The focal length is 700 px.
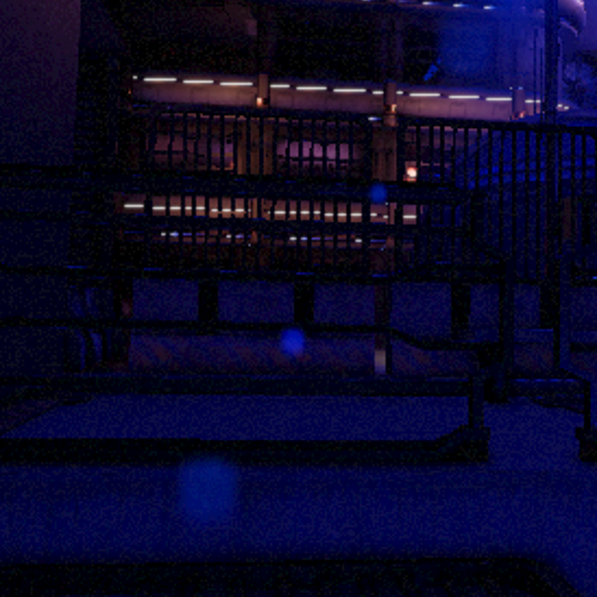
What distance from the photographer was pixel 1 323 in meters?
3.11

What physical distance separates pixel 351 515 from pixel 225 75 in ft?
80.8

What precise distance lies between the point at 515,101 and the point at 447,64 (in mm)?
3209

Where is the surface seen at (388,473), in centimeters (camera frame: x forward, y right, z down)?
(299, 39, 73)

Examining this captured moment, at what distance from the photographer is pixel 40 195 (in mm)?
6148

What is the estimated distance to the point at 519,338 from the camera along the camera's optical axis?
6.17 m

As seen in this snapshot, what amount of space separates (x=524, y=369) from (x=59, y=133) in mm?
5246

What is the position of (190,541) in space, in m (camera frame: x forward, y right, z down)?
(2.95, -0.43, 0.98)

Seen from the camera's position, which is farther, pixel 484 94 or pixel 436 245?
pixel 484 94

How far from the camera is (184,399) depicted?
6.19 metres

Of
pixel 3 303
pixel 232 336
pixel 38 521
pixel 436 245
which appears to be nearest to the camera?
pixel 38 521

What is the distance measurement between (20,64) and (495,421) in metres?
4.60

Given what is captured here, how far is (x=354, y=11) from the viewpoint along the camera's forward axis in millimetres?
26766

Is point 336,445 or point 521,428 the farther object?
point 521,428

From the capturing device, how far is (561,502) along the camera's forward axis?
3.02 meters

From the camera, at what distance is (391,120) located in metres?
25.9

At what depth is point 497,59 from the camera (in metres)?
27.0

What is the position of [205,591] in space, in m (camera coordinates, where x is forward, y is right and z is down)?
(2.88, -0.36, 1.15)

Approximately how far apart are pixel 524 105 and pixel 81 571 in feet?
86.6

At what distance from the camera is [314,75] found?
87.2 ft

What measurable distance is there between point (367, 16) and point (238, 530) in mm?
26858

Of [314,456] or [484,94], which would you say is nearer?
[314,456]

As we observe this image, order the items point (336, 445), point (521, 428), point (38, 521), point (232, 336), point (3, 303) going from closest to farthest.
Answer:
point (38, 521), point (336, 445), point (521, 428), point (3, 303), point (232, 336)
